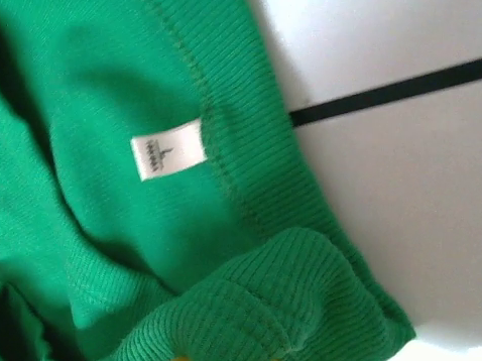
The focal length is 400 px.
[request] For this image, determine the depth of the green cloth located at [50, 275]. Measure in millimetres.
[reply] 176 millimetres from the camera.
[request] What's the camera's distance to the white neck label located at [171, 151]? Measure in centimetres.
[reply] Maybe 11.0 centimetres.
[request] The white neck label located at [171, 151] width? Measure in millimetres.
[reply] Somewhere near 12 millimetres.
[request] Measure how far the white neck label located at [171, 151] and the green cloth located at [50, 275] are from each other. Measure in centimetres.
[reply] Close to 9.9 centimetres.
